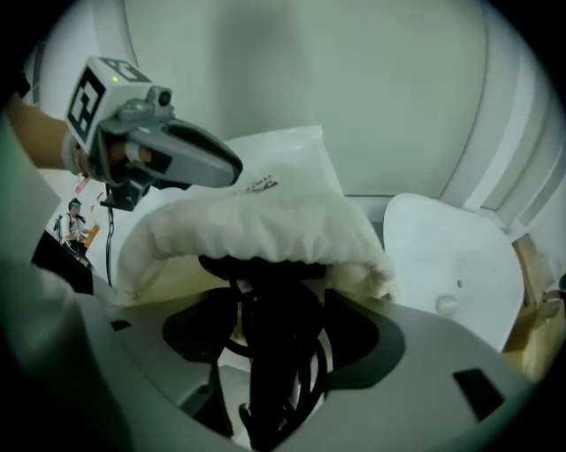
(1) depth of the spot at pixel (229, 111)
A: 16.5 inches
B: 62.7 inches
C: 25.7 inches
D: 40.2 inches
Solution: A
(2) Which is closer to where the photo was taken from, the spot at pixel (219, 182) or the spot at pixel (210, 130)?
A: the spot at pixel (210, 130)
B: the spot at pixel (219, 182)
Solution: B
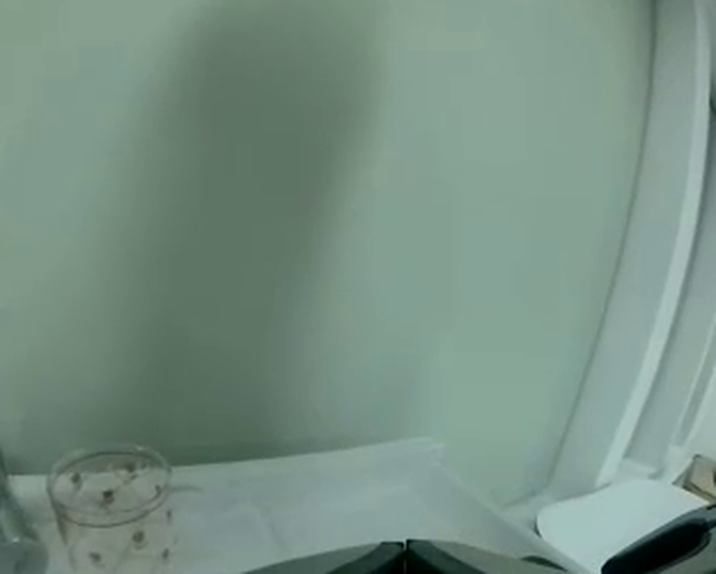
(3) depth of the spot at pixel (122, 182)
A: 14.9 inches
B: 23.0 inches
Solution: A
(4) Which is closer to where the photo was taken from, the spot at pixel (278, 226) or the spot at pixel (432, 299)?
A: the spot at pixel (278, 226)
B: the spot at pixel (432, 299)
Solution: A
